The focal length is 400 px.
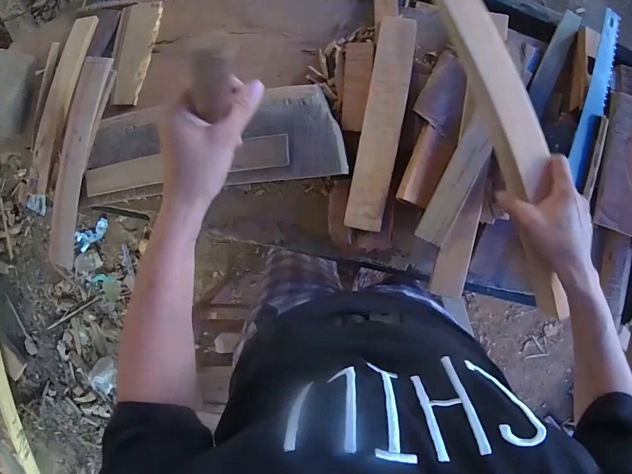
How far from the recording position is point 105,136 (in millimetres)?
521

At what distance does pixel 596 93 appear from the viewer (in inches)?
18.19

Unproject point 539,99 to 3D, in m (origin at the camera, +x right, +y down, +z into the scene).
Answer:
(0.329, -0.219, 0.506)

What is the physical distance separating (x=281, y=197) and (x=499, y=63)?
0.390m

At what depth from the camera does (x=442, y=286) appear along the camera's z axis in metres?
0.521

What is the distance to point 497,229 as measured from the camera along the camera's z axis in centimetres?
54.0

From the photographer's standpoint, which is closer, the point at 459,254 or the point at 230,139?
the point at 230,139

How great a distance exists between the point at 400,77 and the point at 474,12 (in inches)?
6.43

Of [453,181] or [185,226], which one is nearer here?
[185,226]

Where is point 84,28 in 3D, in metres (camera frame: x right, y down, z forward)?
(-0.413, -0.382, 0.547)

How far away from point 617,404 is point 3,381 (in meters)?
2.344

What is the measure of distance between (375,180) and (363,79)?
155 millimetres

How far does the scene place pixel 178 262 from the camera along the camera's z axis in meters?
0.301

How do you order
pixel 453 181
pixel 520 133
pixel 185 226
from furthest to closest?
pixel 453 181 → pixel 520 133 → pixel 185 226

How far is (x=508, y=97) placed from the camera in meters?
0.365

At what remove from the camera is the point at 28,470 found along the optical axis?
1.625 m

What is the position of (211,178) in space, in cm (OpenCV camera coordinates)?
(-8.1, -4.6, 29.9)

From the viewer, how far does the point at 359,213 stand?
0.521 m

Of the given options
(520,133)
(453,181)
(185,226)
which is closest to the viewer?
(185,226)

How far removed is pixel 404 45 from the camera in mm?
513

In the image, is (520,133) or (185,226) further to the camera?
(520,133)

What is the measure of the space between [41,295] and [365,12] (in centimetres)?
169.9

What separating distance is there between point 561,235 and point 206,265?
1.173 metres
